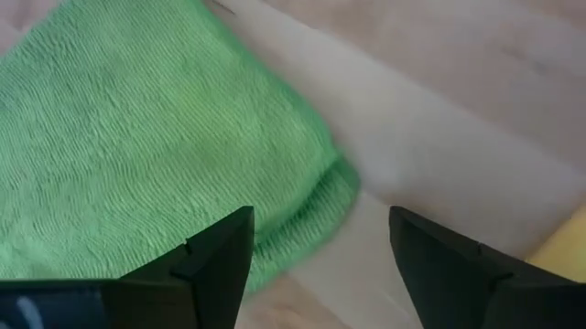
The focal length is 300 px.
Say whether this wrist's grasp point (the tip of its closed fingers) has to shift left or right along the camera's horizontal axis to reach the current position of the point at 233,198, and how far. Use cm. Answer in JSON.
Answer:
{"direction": "left", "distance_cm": 3.7}

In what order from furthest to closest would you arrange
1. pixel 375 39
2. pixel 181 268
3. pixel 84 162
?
pixel 84 162 > pixel 375 39 > pixel 181 268

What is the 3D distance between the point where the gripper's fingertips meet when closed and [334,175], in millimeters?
18

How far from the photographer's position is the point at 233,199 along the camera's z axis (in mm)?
126

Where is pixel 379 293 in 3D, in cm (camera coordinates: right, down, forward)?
(3.0, 4.5, 10.6)

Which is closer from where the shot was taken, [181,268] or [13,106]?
[181,268]

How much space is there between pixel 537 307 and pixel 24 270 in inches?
8.17

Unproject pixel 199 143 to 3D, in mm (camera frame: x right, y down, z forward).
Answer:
(-44, -11, 136)

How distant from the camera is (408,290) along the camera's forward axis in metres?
0.092

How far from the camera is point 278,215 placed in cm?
12.0

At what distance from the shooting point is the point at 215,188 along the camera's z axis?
130 millimetres

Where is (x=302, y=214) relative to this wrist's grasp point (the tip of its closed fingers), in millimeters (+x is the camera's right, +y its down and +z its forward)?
(-7, -1, 8)

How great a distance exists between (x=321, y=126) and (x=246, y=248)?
2.25 inches

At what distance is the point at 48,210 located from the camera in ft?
0.502

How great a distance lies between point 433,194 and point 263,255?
0.069m

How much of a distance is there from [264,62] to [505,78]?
97 mm

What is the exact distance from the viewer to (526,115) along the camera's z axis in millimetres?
103

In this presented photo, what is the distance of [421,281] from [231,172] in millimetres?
84

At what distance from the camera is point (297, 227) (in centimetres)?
11.7

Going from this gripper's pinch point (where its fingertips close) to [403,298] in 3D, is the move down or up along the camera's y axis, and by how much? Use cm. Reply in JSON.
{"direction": "down", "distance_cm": 2.7}

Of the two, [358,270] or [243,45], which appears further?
[243,45]

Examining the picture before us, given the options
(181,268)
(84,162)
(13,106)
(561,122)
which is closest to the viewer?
(181,268)

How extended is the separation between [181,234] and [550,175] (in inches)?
5.58

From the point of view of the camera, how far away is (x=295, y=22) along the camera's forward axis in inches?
5.30

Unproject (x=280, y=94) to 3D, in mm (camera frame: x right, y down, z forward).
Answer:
(-6, -32, 130)

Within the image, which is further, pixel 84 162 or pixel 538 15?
pixel 84 162

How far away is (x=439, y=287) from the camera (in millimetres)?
75
